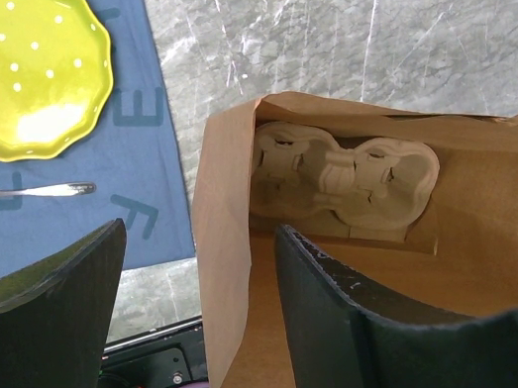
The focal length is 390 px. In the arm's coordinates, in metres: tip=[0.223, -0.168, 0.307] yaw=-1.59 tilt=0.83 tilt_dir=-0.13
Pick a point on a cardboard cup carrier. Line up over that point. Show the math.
Cardboard cup carrier: pixel (345, 176)
Where the gripper would land: (182, 183)
Error right in the image ≈ 0.171 m
Error up in the image ≈ 0.010 m
Image right, in the arm's axes = (cos(yaw), sin(yaw)) = (cos(-1.59), sin(-1.59)) = (-0.019, -1.000)
Image up, in the arm's axes = (-sin(yaw), cos(yaw)) = (1.000, -0.019)
Move = error right × image right + error up × image up = 0.171 × (-0.019, -1.000) + 0.010 × (1.000, -0.019) = (0.007, -0.171) m
Target = tip + move = (0.223, -0.168) + (0.007, -0.171) = (0.230, -0.339) m
Length of the move = √(0.007² + (-0.171)²) = 0.171 m
Lined up to begin with (within 0.02 m)? 0.171 ≥ 0.02, so no
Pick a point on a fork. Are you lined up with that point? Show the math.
Fork: pixel (14, 191)
Where the gripper would land: (182, 183)
Error right in the image ≈ -0.185 m
Error up in the image ≈ -0.010 m
Image right, in the arm's axes = (cos(yaw), sin(yaw)) = (cos(-1.59), sin(-1.59)) = (-0.019, -1.000)
Image up, in the arm's axes = (-sin(yaw), cos(yaw)) = (1.000, -0.019)
Move = error right × image right + error up × image up = -0.185 × (-0.019, -1.000) + (-0.010) × (1.000, -0.019) = (-0.006, 0.185) m
Target = tip + move = (0.223, -0.168) + (-0.006, 0.185) = (0.217, 0.017) m
Length of the move = √((-0.006)² + 0.185²) = 0.185 m
Lined up (within 0.02 m)? 0.185 ≥ 0.02, so no
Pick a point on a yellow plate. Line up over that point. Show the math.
Yellow plate: pixel (15, 62)
Where the gripper would land: (182, 183)
Error right in the image ≈ -0.178 m
Error up in the image ≈ 0.130 m
Image right, in the arm's axes = (cos(yaw), sin(yaw)) = (cos(-1.59), sin(-1.59)) = (-0.019, -1.000)
Image up, in the arm's axes = (-sin(yaw), cos(yaw)) = (1.000, -0.019)
Move = error right × image right + error up × image up = -0.178 × (-0.019, -1.000) + 0.130 × (1.000, -0.019) = (0.133, 0.176) m
Target = tip + move = (0.223, -0.168) + (0.133, 0.176) = (0.356, 0.008) m
Length of the move = √(0.133² + 0.176²) = 0.221 m
Lined up to begin with (within 0.02 m)? 0.221 ≥ 0.02, so no
